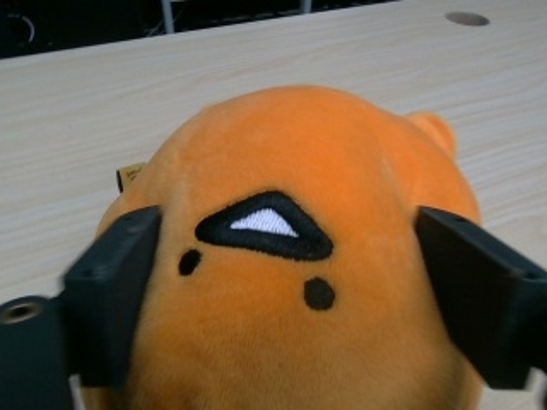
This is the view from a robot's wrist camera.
Input: Report the depth value at point [489, 310]. I need it in meters. A rough figure will do.
Output: 0.07 m
Input: What's the camera depth reading for point [288, 41] (meters)? A rough figure will do.
Output: 0.39 m
Input: Less than 0.1 m between the lens and point [544, 313]?
Output: Yes
